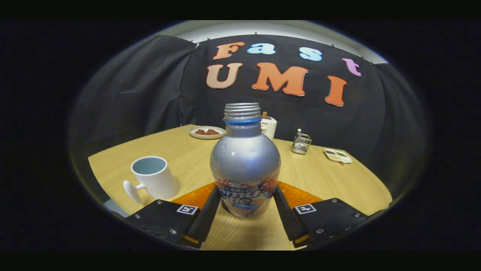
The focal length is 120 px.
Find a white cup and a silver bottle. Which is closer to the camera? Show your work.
White cup: at (153, 177), depth: about 14.3 cm
Silver bottle: at (244, 158), depth: about 9.1 cm
Depths: 9.1 < 14.3
Closer to the camera: silver bottle
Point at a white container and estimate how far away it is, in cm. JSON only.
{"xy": [269, 126], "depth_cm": 53.8}
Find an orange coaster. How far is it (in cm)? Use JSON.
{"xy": [300, 195], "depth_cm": 10.0}
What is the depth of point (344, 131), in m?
0.63
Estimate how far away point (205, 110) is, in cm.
93.6
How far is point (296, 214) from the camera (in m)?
0.07
